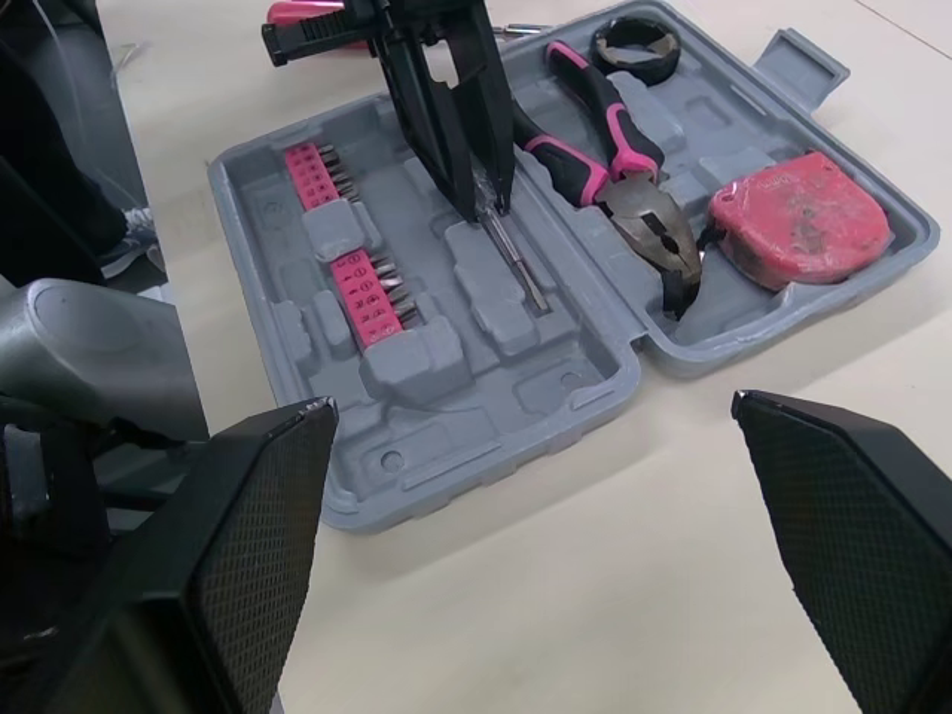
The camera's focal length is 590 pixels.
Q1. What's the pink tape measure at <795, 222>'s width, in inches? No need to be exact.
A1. ~2 inches.

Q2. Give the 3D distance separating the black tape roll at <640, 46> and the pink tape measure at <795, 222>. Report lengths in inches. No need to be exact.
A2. ~6 inches.

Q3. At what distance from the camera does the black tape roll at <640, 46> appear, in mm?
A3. ~309 millimeters.

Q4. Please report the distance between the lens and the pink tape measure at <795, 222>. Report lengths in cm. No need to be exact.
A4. ~22 centimeters.

